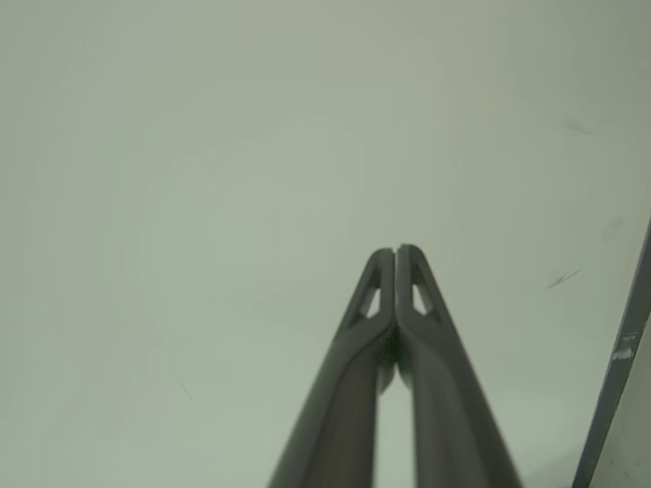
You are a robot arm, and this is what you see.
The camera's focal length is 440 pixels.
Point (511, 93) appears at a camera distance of 49.9 cm.
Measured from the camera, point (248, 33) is 46.8 cm away.
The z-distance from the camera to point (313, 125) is 52.4 cm.
